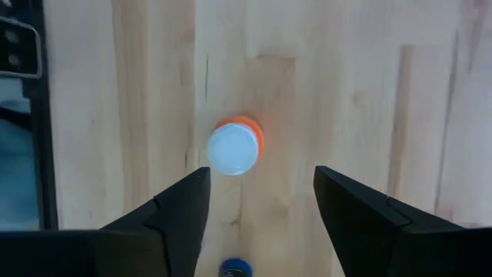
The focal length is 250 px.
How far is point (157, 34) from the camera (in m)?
0.224
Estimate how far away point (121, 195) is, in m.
0.244
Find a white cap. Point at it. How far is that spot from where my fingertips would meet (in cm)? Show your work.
Where the fingertips would meet: at (268, 179), depth ≈ 10.9 cm
White cap: at (233, 142), depth ≈ 13.1 cm
Forward = object depth − fingertip depth = 13.1 − 10.9 = 2.2 cm
Right of the fingertips ≈ -1.6 cm
Down from the fingertips ≈ -1.5 cm
Straight-line distance = √(forward² + right² + down²) = √(2.2² + (-1.6)² + (-1.5)²) = 3.1 cm
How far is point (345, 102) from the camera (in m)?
0.220
